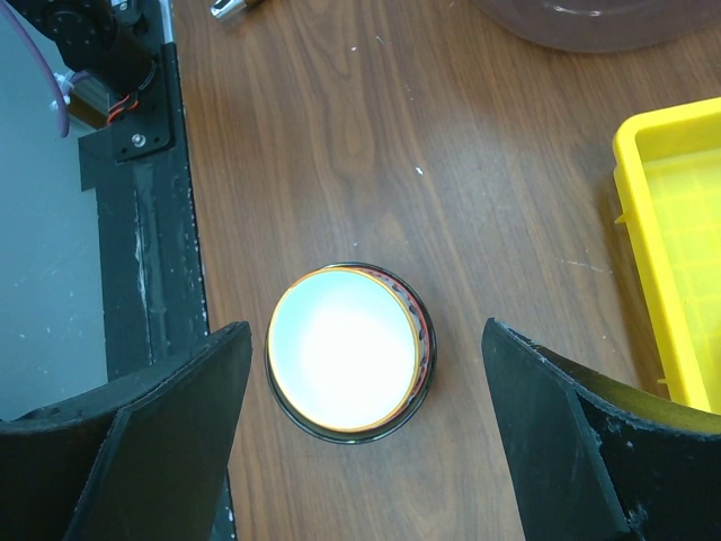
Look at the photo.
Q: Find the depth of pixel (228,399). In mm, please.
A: 124 millimetres
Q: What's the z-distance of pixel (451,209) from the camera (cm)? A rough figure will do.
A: 39 centimetres
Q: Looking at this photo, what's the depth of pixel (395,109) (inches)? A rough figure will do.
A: 17 inches
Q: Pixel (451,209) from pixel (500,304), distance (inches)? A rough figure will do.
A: 4 inches
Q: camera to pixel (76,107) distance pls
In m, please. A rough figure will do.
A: 0.49 metres
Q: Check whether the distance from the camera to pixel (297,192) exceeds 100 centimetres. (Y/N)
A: N
